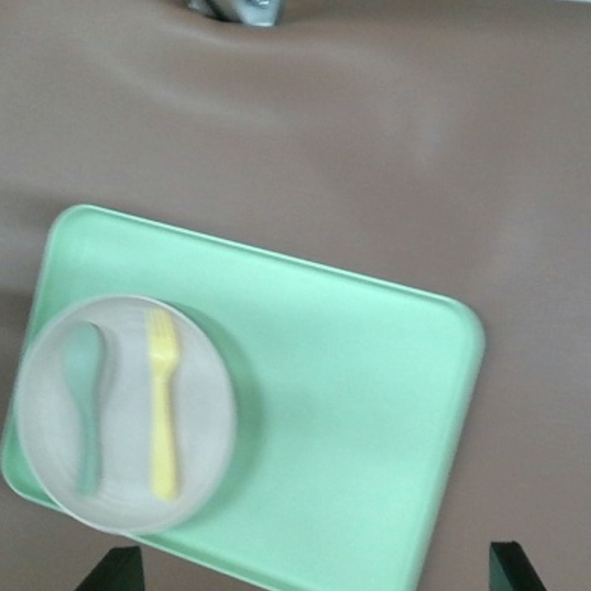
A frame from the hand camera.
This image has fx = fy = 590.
In the approach direction, what's the distance between the fingertips and the tray at (354,368), in meters? No need to be exact.
Answer:
I'd say 0.31 m.
in gripper-cam coordinates, is the fork at (161,333) an up move or a down move?
Answer:
Move the hand up.
What's the offset between my fingertips and the grey-green spoon at (84,351), per axis of my own frame, in meters? No need to be exact.
Answer:
Head 0.21 m to the left, 0.01 m up and 0.32 m forward.
Is the fork at (161,333) to your left, gripper-wise?
Answer:
yes
Which way is the tray at (354,368) from the gripper, left or right?
Answer:
I'd say right.
What distance is the fork at (161,333) from the camera at, in meters? No need to be exact.
Answer:
Around 0.48 m.
